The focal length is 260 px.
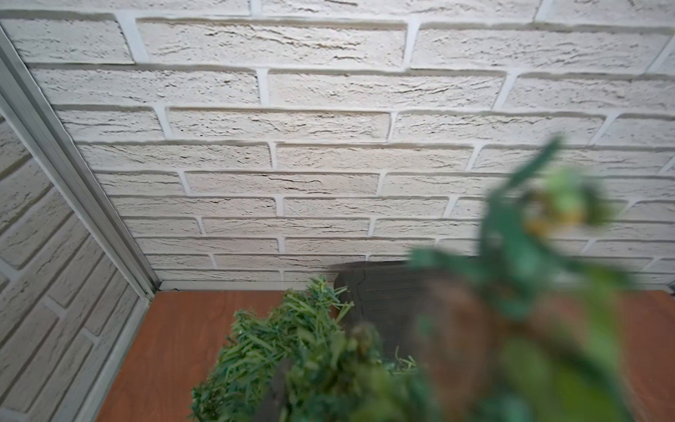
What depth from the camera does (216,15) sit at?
277 millimetres

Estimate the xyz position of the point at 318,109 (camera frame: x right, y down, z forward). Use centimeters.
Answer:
(-2.7, -12.8, 35.1)

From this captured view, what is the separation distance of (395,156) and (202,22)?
0.967 ft

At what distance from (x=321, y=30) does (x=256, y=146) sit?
6.55 inches

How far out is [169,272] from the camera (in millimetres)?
542

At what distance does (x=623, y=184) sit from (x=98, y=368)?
0.915 m

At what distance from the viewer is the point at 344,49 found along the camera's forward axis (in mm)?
309

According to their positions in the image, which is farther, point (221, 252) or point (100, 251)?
point (221, 252)

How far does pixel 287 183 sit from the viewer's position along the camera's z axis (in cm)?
42.3

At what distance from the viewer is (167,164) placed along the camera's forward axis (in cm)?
38.5

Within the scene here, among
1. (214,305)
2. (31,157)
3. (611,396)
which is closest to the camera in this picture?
(611,396)

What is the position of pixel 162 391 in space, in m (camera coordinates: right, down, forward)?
(-0.288, 0.277, 0.397)

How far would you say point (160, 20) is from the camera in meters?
0.276

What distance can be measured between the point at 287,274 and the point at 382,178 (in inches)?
11.56

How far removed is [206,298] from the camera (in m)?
0.524

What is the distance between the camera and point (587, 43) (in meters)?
0.328

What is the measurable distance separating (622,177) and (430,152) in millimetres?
324

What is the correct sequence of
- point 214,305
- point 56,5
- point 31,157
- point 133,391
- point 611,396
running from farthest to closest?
point 214,305 → point 133,391 → point 31,157 → point 56,5 → point 611,396

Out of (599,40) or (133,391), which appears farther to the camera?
(133,391)

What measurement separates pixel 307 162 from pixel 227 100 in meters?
0.135

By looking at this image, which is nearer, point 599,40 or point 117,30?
point 117,30

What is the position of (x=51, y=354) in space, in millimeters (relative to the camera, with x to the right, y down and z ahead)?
(-388, 181, 319)

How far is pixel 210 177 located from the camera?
40.4 cm
